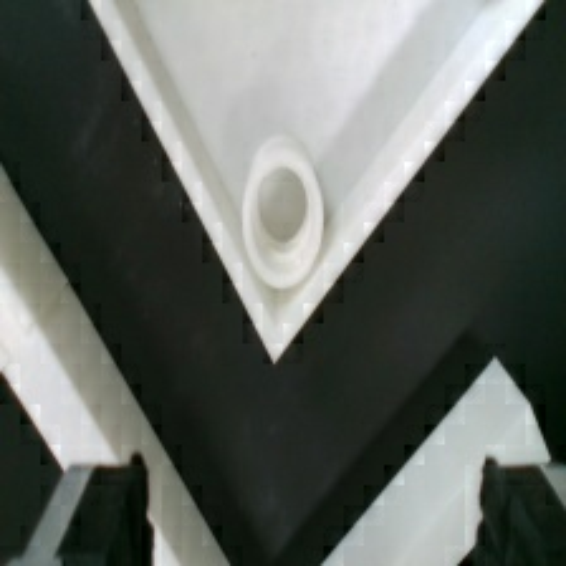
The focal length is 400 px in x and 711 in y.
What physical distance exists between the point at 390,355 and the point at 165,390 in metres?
0.11

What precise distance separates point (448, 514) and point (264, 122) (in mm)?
136

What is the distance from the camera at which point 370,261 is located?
19.1 cm

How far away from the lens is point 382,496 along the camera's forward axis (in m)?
0.21

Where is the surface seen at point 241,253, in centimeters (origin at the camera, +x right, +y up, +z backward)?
(-1.9, 0.6, -16.1)

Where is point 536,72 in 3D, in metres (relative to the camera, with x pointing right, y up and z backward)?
(0.113, 0.053, -0.181)

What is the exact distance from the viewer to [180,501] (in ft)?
0.61

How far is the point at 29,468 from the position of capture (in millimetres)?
202

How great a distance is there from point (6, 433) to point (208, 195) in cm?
13.2

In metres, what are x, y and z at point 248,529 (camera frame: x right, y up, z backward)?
(-0.020, -0.075, -0.213)

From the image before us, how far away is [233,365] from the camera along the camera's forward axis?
0.20 m

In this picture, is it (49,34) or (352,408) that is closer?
(49,34)

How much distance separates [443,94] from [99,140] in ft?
0.47

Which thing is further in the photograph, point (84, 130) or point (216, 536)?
point (216, 536)

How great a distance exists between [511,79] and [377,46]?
0.206ft

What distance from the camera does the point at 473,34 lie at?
0.17m

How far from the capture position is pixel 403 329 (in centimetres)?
19.8

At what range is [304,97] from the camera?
0.578 feet

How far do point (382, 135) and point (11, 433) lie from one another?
198 mm

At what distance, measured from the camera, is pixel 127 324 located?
191 millimetres
